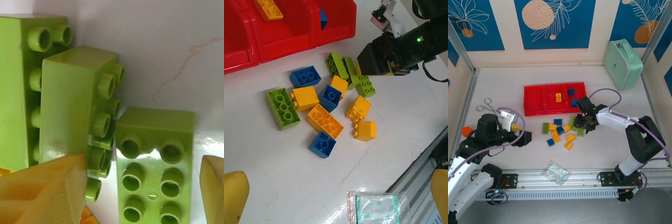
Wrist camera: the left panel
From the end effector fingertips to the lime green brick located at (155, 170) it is 1.0 cm.
